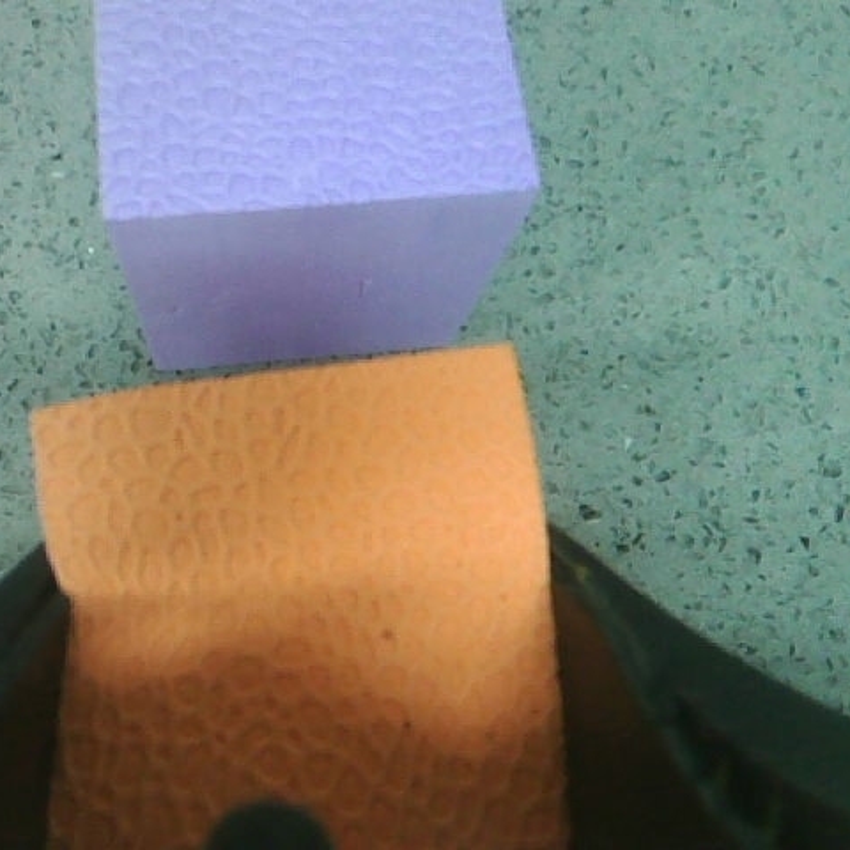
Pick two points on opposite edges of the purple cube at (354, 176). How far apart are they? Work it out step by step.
Real size ~ 6.0 cm
Edge pixels: (102, 185), (538, 170)
Apparent size = sqrt((538 - 102)**2 + (185 - 170)**2) = 436 px
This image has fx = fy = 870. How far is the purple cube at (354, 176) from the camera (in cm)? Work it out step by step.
Depth = focal length * real size / apparent size = 870 * 6.0 / 436 = 12.0 cm
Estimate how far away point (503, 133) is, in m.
0.122
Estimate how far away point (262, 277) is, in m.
0.136
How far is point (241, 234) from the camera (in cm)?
12.3
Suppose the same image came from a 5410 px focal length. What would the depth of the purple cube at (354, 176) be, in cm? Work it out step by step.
Depth = focal length * real size / apparent size = 5410 * 6.0 / 436 = 74.4 cm
